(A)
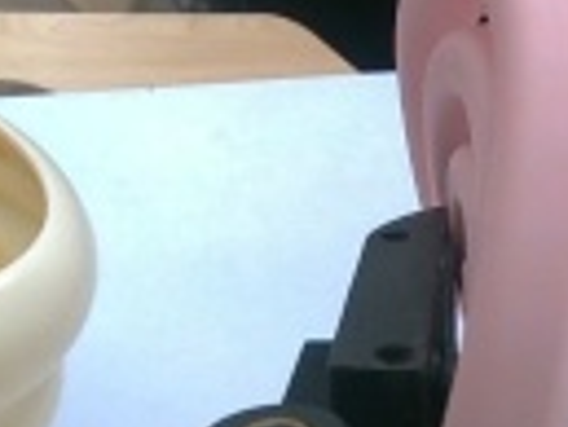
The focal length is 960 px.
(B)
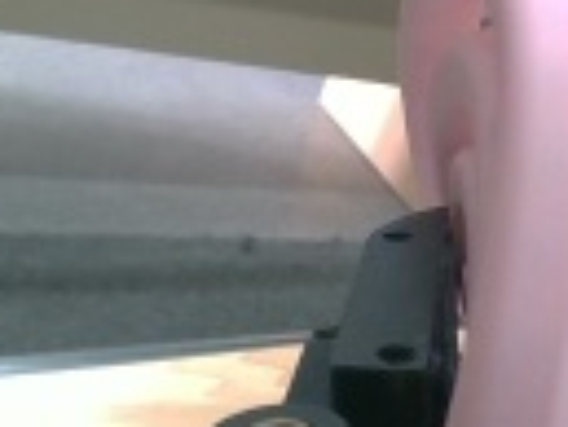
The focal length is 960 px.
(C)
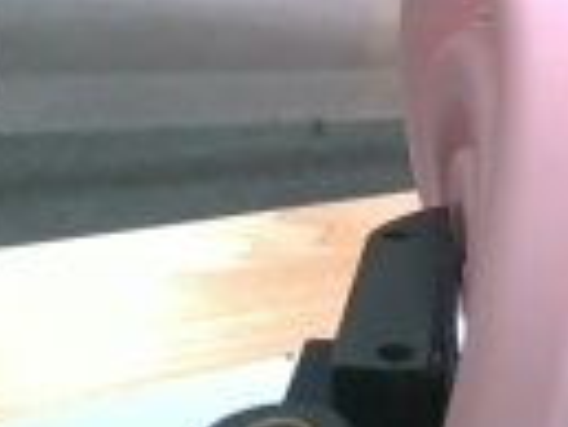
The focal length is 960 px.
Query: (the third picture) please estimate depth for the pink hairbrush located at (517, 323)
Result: 6.1 cm
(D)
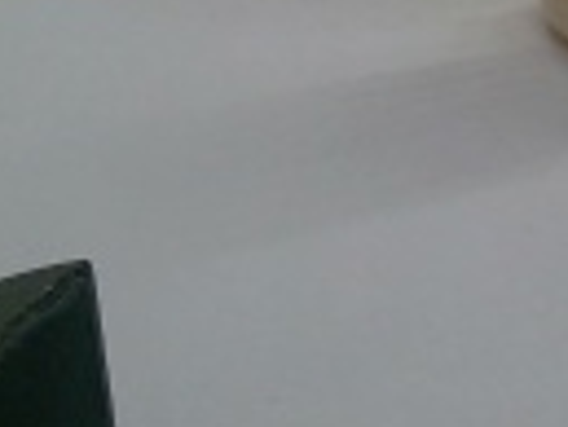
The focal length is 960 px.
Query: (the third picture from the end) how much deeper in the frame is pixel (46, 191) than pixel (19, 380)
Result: 137.4 cm
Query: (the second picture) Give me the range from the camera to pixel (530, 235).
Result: 6.3 cm
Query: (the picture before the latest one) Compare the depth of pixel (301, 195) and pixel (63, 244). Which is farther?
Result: pixel (301, 195)
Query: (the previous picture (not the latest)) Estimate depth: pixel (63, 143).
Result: 163.6 cm
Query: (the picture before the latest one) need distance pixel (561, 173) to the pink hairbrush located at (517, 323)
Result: 1.0 cm
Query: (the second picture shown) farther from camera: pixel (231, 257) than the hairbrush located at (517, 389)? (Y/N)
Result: Y
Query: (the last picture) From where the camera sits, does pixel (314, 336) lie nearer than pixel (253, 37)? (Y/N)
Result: Y
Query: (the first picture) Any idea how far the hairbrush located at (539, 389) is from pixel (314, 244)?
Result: 36.6 cm
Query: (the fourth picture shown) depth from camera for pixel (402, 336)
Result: 23.8 cm
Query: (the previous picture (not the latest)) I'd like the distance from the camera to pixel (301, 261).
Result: 42.7 cm
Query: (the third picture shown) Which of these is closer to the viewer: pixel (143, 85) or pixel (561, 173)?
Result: pixel (561, 173)
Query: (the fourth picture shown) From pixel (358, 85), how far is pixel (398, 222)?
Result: 8.8 cm
